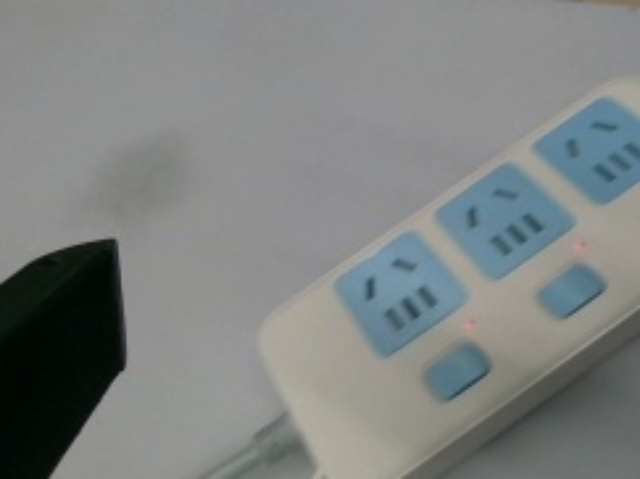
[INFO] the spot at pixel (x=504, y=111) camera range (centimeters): 24.3
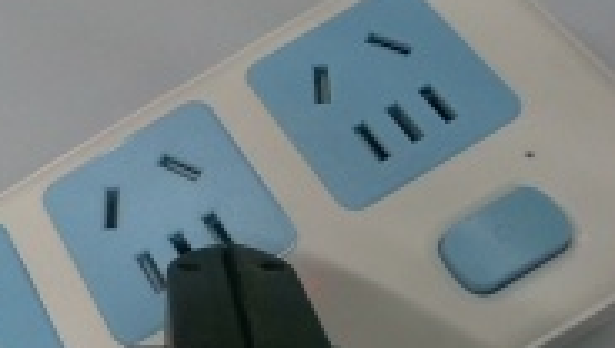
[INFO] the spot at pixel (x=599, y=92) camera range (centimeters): 12.8
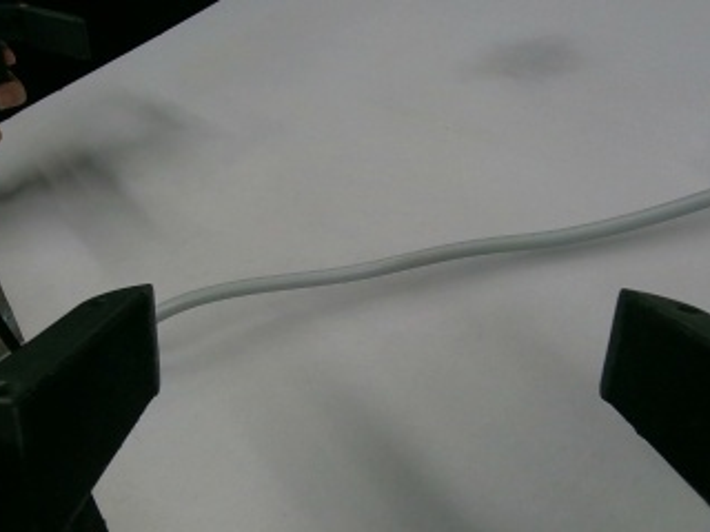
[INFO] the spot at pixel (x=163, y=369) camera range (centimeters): 22.3
